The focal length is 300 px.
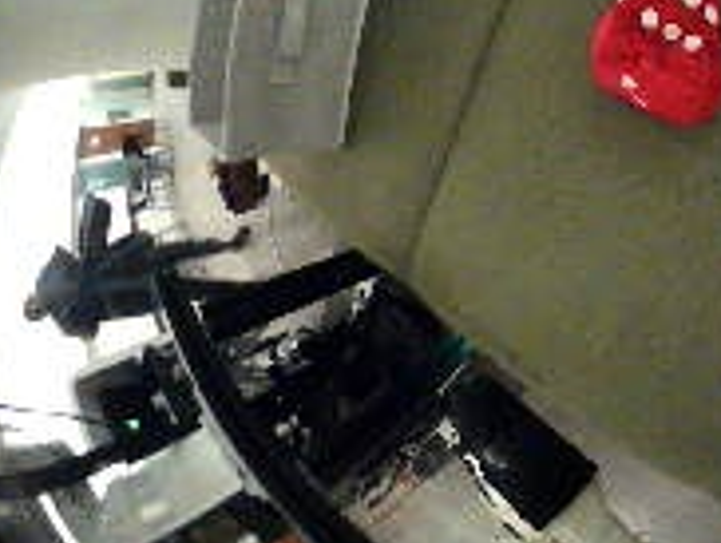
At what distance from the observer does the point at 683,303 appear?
15.5 centimetres

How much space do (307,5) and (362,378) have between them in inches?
29.05

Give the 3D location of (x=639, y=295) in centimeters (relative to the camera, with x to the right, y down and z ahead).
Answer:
(24.0, 3.1, 18.6)

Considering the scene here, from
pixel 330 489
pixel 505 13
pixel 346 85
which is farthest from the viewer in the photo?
pixel 346 85

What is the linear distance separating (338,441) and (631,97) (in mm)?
416

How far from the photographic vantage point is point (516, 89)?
214mm

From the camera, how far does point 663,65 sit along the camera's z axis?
0.265ft

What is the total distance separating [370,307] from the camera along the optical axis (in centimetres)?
67.5

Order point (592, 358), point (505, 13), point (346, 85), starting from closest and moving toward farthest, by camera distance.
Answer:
1. point (505, 13)
2. point (592, 358)
3. point (346, 85)

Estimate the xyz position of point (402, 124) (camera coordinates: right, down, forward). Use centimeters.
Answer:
(4.3, -17.6, 33.0)

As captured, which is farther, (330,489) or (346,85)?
(346,85)

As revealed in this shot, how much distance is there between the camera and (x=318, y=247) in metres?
1.53

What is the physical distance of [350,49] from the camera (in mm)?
325

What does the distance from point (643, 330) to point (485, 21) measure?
345 millimetres

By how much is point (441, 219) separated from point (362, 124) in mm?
175

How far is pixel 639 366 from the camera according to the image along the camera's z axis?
20.2 cm

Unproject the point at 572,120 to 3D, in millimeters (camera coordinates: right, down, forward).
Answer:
(174, -128, 186)

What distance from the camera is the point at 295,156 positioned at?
54.7 centimetres

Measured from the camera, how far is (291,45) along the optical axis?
0.28 meters

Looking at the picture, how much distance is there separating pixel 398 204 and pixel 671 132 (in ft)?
1.03

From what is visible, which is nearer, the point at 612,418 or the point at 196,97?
the point at 612,418

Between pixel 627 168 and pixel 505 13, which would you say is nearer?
pixel 627 168

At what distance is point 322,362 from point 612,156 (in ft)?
2.21
